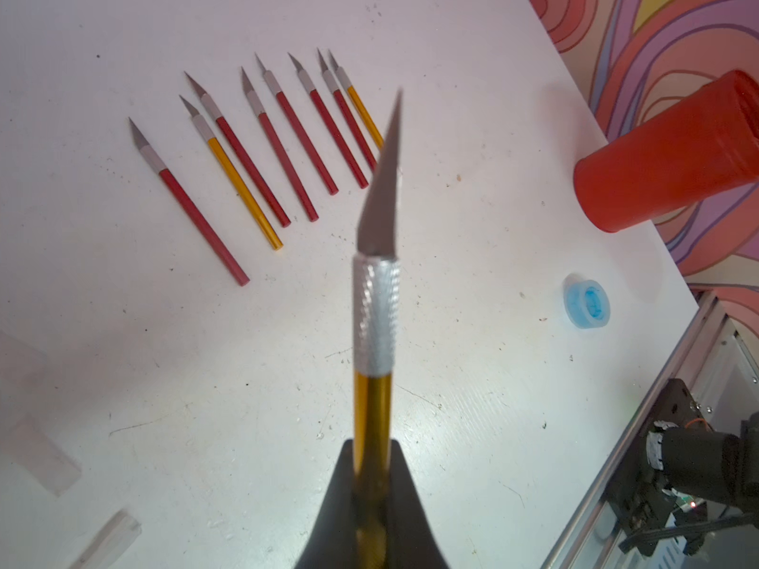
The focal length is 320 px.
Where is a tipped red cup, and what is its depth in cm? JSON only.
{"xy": [679, 153], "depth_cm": 32.6}
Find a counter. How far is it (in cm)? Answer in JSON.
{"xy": [59, 245], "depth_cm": 19.7}
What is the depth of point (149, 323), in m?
0.206
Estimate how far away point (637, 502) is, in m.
0.319
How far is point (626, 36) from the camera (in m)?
0.462
